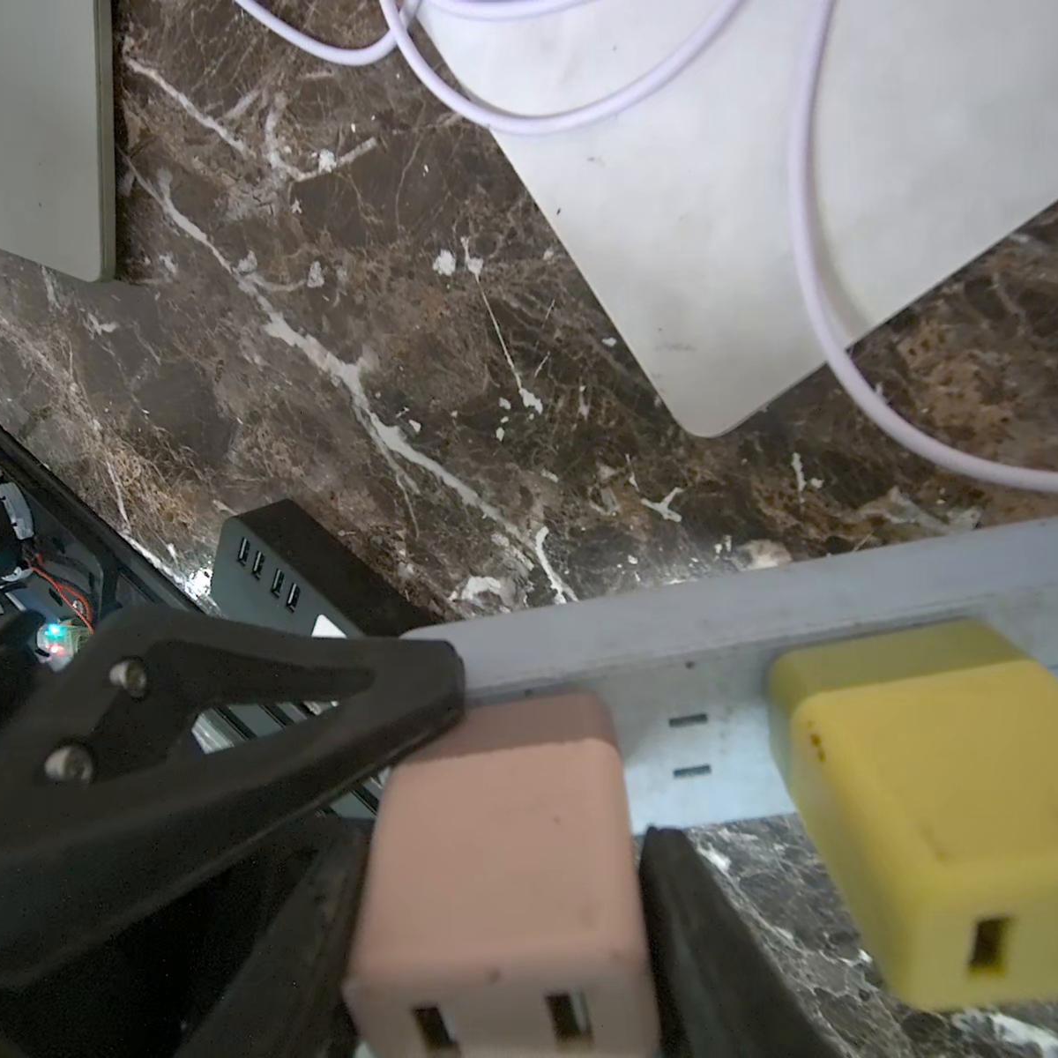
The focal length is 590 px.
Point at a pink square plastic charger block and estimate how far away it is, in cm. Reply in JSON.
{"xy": [502, 964], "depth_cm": 6.8}
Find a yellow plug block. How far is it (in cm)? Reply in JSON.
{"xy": [996, 824], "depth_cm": 7.3}
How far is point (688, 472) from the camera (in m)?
0.191
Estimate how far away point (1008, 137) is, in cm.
13.0
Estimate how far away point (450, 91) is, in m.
0.180
